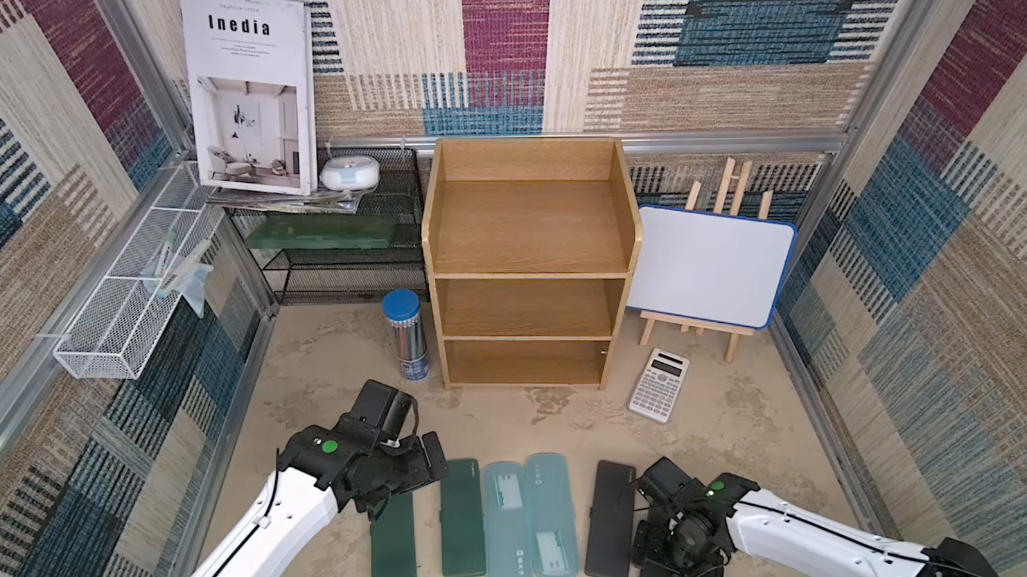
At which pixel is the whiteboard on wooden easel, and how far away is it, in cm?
(723, 270), 101.1 cm
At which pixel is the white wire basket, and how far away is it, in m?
(108, 338), 0.709 m
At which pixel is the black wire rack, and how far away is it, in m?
(380, 249), 0.959 m
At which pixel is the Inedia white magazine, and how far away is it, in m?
(254, 87), 0.793 m
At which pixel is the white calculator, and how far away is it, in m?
(657, 393), 1.042 m
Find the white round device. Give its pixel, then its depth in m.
(339, 173), 0.878 m
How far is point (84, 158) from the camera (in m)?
0.73
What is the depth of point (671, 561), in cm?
74.7
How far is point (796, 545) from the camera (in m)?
0.53
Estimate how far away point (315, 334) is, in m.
1.17
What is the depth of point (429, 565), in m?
0.85
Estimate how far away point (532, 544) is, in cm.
85.9
